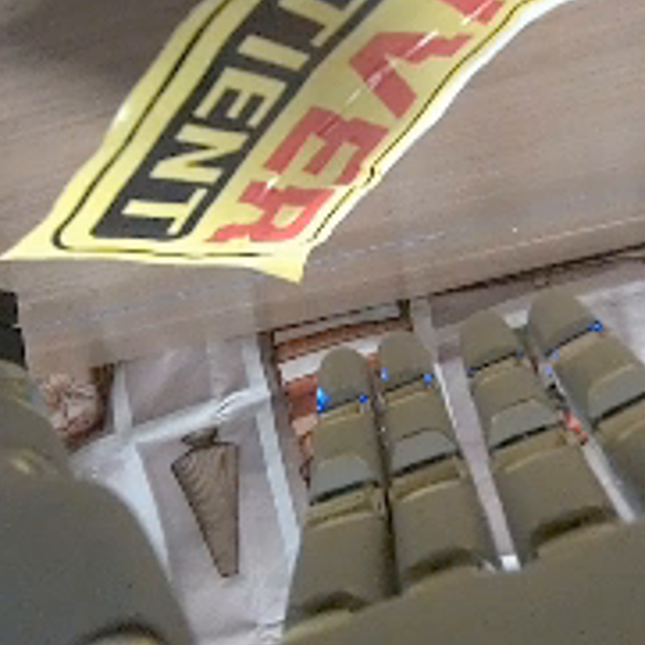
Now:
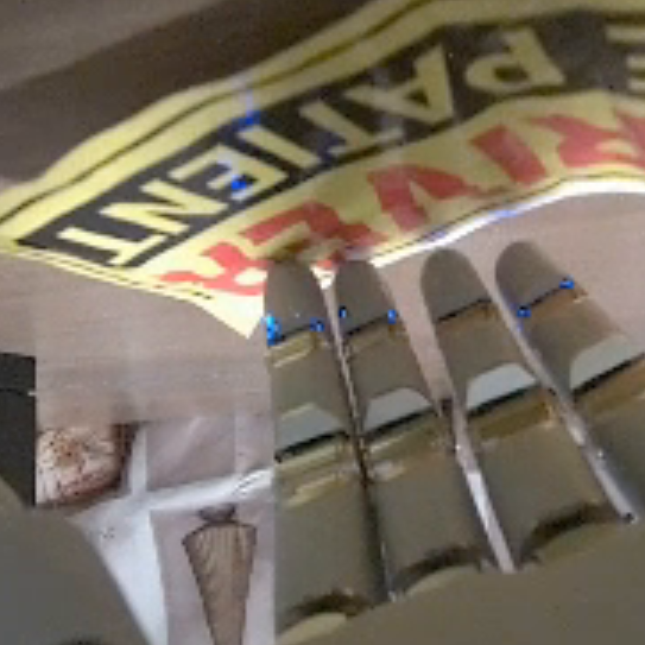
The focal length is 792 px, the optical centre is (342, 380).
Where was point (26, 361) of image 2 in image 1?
[9, 296]
